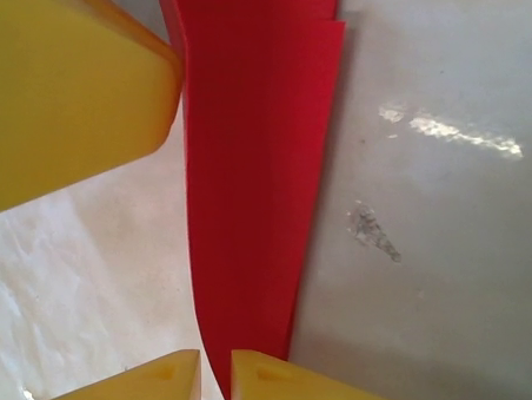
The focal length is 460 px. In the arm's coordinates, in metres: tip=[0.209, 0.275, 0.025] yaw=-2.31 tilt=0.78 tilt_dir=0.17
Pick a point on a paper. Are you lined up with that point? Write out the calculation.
Paper: pixel (250, 144)
Going straight down, the gripper lands at: (261, 349)
Error right in the image ~ 0.005 m (measured parallel to the ground, though from here the point appears left of the landing spot)
Error up in the image ~ 0.045 m
Image right, in the arm's axes = (cos(yaw), sin(yaw)) = (cos(-2.31), sin(-2.31)) = (-0.674, -0.739)
Image up, in the arm's axes = (-sin(yaw), cos(yaw)) = (0.739, -0.674)
Move = error right * image right + error up * image up = 0.005 * (-0.674, -0.739) + 0.045 * (0.739, -0.674) = (0.030, -0.034) m
Target = tip + move = (0.209, 0.275) + (0.030, -0.034) = (0.239, 0.241) m
Distance to move = sqrt(0.030**2 + (-0.034)**2) = 0.045 m
Lined up (within 0.02 m)? 0.045 >= 0.02, so no
